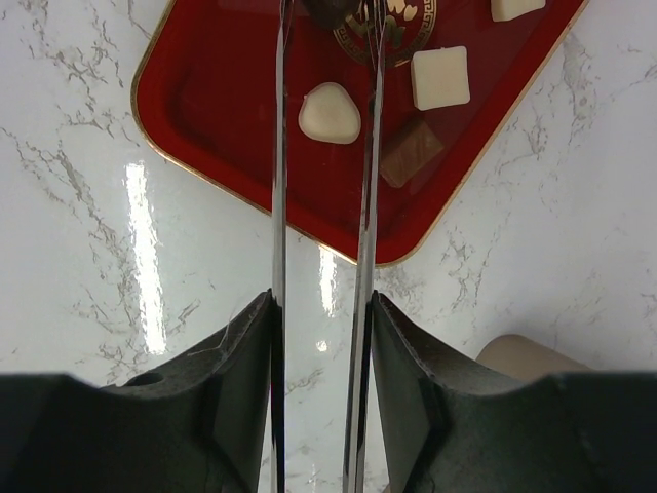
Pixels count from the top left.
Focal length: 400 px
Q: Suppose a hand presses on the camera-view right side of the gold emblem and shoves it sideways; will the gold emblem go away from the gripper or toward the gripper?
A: toward the gripper
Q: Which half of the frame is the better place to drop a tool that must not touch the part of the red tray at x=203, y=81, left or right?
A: right
